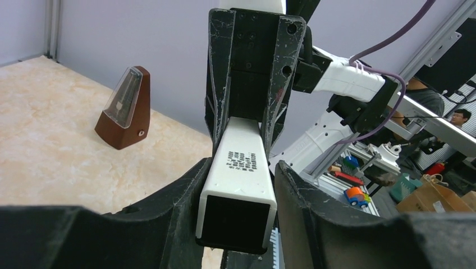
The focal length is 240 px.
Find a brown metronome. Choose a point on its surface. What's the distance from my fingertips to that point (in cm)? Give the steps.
Where the fingertips would meet: at (241, 166), depth ≈ 14.9 cm
Brown metronome: at (123, 124), depth ≈ 58.5 cm
Forward = object depth - fingertip depth = 58.5 - 14.9 = 43.6 cm
Right of the fingertips ≈ -28.7 cm
Down from the fingertips ≈ -4.3 cm
Distance = √(forward² + right² + down²) = √(43.6² + (-28.7)² + (-4.3)²) = 52.4 cm
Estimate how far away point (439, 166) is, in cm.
405.8
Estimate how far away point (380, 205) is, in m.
2.850
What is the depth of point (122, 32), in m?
0.753
